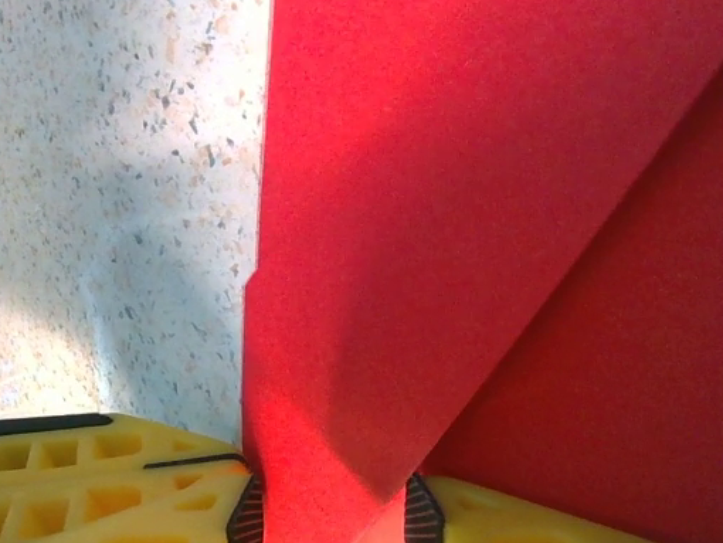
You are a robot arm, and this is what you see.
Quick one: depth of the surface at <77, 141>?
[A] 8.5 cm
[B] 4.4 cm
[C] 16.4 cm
C
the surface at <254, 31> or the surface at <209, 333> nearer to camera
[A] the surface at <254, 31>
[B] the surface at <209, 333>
A
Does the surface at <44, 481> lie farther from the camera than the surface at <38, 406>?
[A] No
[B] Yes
A
